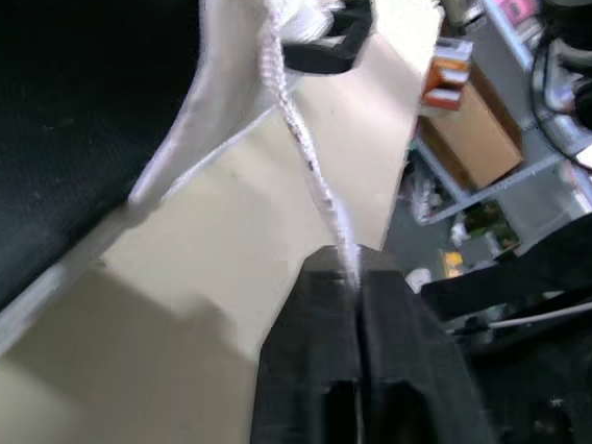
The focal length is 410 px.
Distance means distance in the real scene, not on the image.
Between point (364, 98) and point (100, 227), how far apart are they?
0.597 ft

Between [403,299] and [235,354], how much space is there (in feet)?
0.192

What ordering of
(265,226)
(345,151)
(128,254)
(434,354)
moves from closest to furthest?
(434,354) < (128,254) < (265,226) < (345,151)

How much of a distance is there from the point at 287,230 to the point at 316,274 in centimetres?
6.7

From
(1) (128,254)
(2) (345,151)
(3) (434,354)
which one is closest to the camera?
(3) (434,354)

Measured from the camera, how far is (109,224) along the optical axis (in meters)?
0.093

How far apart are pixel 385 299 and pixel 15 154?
7.7 centimetres

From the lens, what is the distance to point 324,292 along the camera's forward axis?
7.3cm

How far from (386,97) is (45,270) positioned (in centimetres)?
22.6

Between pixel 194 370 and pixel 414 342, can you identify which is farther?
pixel 194 370

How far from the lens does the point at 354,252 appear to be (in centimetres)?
8.4

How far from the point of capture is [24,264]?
75 millimetres

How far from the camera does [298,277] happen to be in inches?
3.25

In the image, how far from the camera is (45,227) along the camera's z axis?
79mm

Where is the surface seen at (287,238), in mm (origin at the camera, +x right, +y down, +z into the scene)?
(-3, 6, 144)

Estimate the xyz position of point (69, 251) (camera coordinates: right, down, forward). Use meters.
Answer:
(-0.046, 0.006, 0.083)

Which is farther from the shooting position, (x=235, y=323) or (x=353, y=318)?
(x=235, y=323)

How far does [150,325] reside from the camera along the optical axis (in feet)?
0.318

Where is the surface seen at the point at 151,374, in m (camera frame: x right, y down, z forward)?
(-0.033, 0.035, 0.094)

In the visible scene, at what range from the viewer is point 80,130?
89 mm

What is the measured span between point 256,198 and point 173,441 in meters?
0.077

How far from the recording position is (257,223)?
0.136 m

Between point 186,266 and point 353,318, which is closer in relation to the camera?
point 353,318
